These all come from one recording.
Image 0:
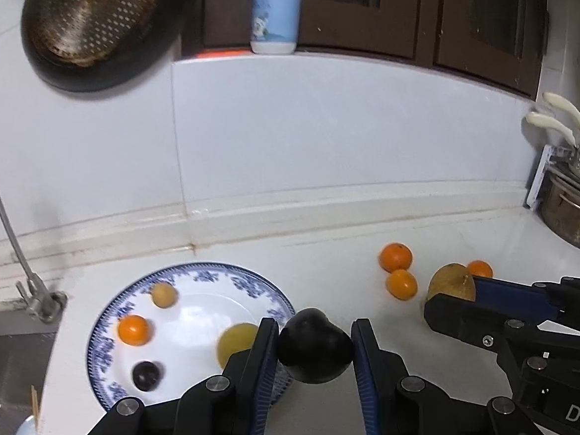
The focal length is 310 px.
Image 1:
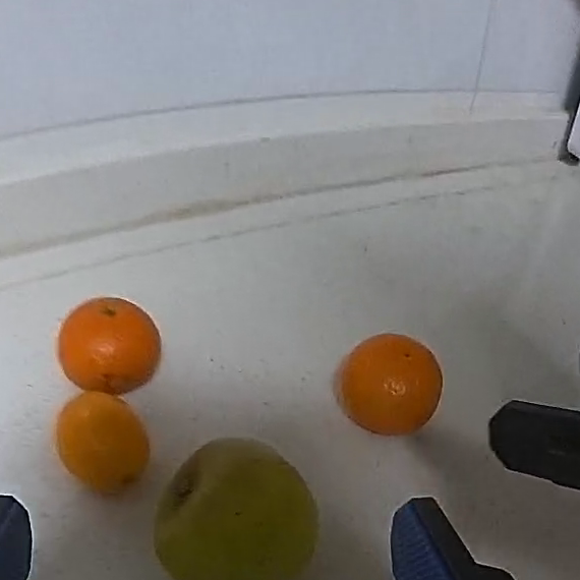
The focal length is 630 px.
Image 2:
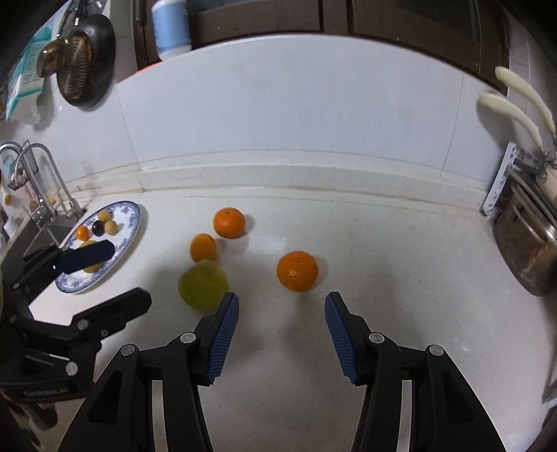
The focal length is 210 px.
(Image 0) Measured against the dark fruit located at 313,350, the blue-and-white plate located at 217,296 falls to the left in the image.
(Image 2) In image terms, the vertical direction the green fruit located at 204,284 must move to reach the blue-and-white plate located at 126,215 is up.
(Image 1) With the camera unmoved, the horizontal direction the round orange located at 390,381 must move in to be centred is left.
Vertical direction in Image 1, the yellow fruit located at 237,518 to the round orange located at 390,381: up.
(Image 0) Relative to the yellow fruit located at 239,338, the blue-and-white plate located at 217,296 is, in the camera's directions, 2 inches to the left, 1 inch up and 4 inches forward.
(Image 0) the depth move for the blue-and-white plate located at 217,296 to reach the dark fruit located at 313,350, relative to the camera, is closer
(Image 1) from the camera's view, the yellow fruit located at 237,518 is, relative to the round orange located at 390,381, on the left.
